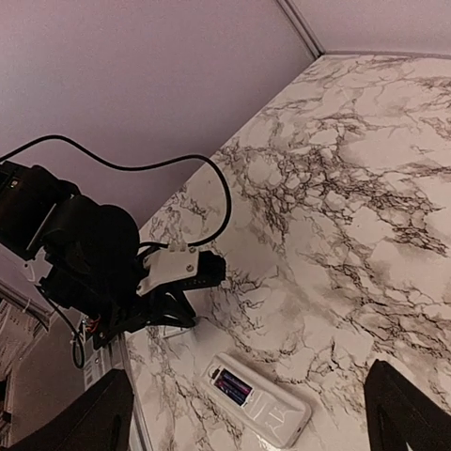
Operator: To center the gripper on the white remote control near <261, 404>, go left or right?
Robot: right
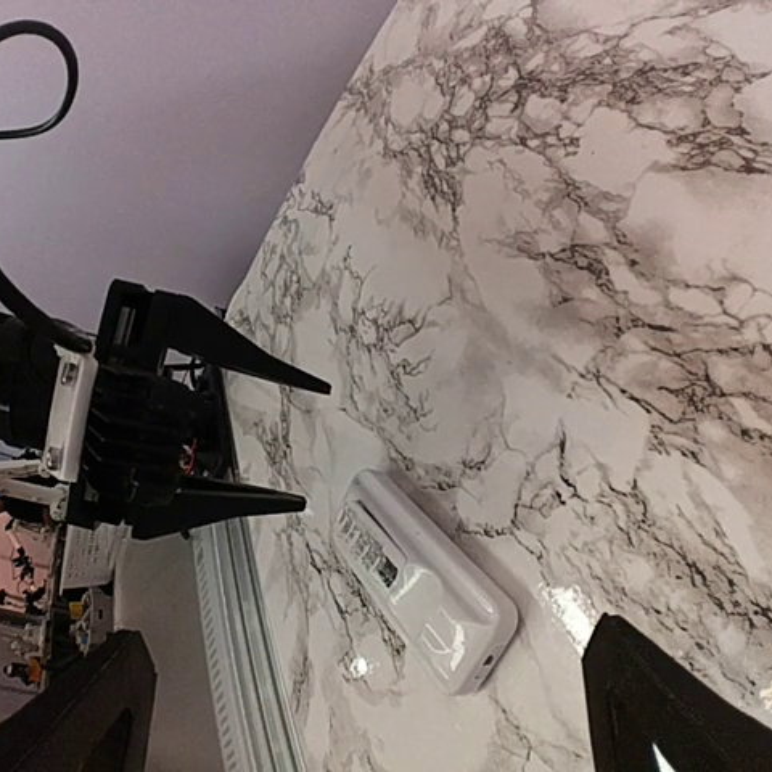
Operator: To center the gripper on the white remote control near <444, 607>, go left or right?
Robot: right
